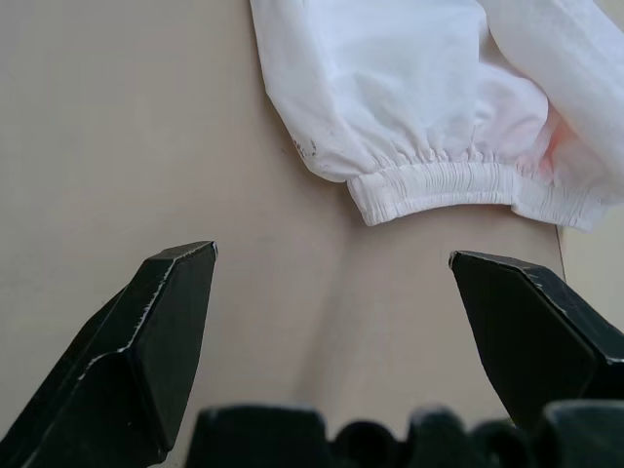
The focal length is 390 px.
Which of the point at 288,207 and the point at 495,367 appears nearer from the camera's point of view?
the point at 495,367

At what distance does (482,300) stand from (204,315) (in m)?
0.064

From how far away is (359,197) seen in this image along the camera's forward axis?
171 millimetres

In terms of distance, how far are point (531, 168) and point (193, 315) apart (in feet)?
0.701

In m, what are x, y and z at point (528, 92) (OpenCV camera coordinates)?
(0.119, -0.076, 0.204)

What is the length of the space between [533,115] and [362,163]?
109 millimetres

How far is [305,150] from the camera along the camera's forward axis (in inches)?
6.50

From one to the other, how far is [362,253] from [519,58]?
0.457ft

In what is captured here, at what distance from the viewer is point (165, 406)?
0.065 meters

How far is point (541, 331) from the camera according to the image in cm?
6.5

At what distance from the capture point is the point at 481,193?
0.198 metres

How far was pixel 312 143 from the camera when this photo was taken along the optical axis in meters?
0.164

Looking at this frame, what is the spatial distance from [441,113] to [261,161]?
0.088 m

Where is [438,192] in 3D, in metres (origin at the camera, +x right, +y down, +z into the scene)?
(0.063, -0.020, 0.185)

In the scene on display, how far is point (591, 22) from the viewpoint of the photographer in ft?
0.652

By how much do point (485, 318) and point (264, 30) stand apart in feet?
0.499

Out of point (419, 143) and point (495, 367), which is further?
point (419, 143)

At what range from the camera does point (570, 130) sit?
0.216 metres

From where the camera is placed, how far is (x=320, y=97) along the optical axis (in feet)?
0.538

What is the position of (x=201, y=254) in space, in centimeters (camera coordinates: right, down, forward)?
(-2.5, 0.5, 9.0)
